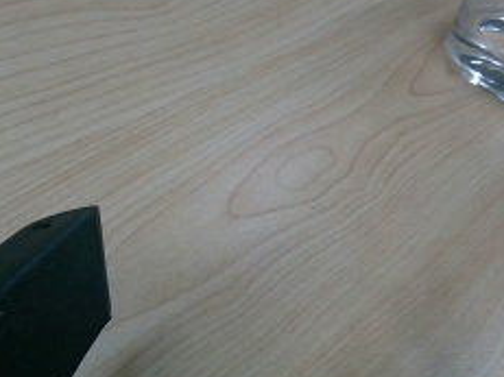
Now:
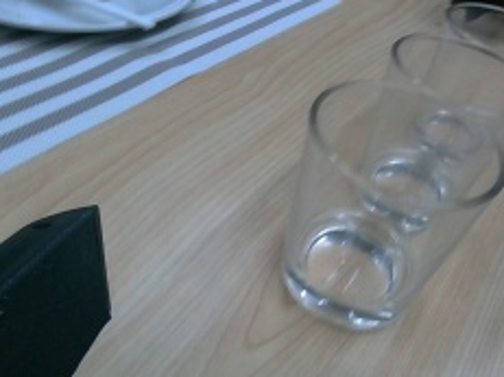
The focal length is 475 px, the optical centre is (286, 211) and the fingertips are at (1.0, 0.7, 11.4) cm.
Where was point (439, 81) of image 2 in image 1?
out of view
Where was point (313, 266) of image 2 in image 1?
[486, 39]
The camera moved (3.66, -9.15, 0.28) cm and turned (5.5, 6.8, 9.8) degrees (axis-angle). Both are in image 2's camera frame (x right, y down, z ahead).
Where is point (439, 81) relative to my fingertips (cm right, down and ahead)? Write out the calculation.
Same point in image 1: out of view, so can't triangulate
Depth by eye ≈ 26.6 cm
Right of the camera = (x − centre x) × depth ÷ focal length = (439 − 286) × 26.6 ÷ 475 = 8.6 cm
Down from the camera = (y − centre y) × depth ÷ focal length = (81 − 211) × 26.6 ÷ 475 = -7.3 cm
From the fingertips = (right, down, depth) − fingertips = (8.6, -7.3, 26.6) − (1.0, 0.7, 11.4) = (7.6, -8.0, 15.2) cm
Is that point where the fingertips would close? no
